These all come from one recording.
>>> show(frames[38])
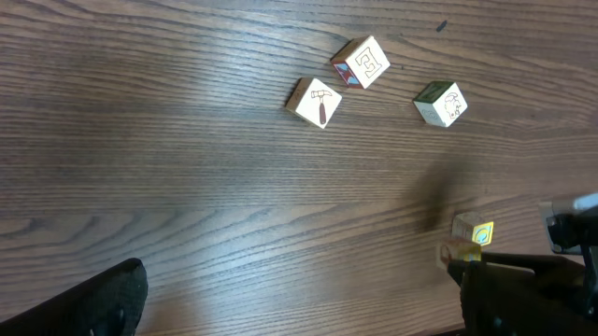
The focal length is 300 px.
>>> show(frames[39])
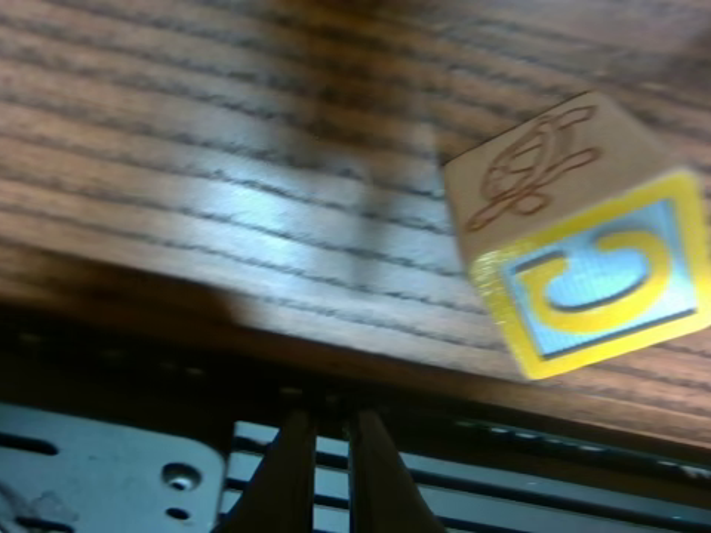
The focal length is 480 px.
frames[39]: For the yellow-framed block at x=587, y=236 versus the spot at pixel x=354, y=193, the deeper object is the spot at pixel x=354, y=193.
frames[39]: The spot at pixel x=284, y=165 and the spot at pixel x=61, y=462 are 90mm apart.
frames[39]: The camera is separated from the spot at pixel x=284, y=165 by 91mm.
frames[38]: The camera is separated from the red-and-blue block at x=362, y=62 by 240mm.
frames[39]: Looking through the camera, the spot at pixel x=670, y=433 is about 137mm away.
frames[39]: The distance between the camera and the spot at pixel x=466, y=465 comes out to 116mm.
